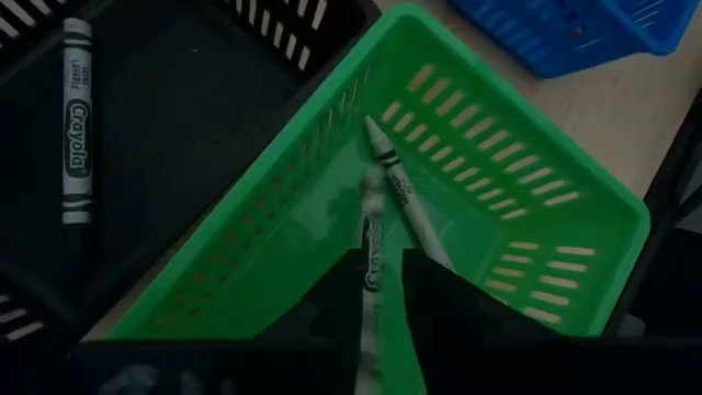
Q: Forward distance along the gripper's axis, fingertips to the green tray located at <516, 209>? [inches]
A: 1.8 inches
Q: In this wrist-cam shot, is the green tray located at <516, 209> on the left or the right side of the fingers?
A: right
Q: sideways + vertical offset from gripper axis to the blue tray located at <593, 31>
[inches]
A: 3.4 inches to the right, 2.8 inches up
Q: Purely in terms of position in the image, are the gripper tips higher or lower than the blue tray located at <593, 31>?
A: lower
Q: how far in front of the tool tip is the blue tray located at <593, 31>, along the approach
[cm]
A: 5.9 centimeters
